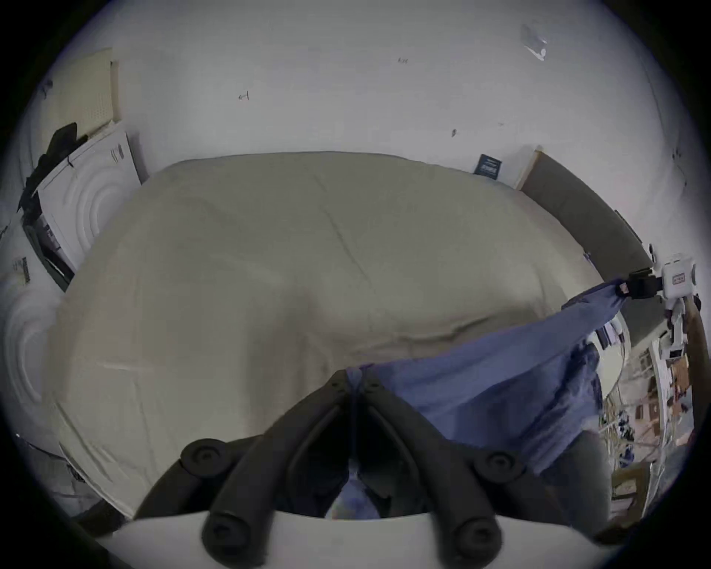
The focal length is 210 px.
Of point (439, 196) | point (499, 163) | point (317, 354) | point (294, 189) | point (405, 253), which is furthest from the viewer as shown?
point (499, 163)

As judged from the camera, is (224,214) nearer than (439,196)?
Yes

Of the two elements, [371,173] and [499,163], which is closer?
[371,173]

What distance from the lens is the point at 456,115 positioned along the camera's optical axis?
71.9cm

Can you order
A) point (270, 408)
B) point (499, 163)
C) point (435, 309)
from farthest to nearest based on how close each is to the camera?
1. point (499, 163)
2. point (435, 309)
3. point (270, 408)

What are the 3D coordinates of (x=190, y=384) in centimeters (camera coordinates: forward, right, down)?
(20.0, -21.9, 13.1)

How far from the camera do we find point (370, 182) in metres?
0.59

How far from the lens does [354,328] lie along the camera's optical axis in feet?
0.96

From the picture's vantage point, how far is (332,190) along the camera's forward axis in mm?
529

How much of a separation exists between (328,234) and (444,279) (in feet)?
0.79

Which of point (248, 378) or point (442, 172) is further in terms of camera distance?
point (442, 172)

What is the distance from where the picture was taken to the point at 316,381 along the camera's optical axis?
0.24m

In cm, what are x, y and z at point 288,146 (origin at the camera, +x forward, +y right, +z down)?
(77.4, -29.9, -62.1)

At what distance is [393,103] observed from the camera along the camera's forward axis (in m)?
0.68

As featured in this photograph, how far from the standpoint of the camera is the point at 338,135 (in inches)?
30.54

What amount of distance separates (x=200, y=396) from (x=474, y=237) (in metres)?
0.65

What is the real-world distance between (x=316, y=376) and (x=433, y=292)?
0.24 metres

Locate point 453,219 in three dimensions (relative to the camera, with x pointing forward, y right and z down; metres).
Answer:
(0.527, 0.271, -0.182)

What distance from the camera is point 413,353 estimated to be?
282 mm

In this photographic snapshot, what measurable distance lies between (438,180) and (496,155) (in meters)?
0.62

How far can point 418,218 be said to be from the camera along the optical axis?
1.626ft

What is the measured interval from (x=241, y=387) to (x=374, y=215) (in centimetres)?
42.6

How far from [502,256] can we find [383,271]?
13.94 inches
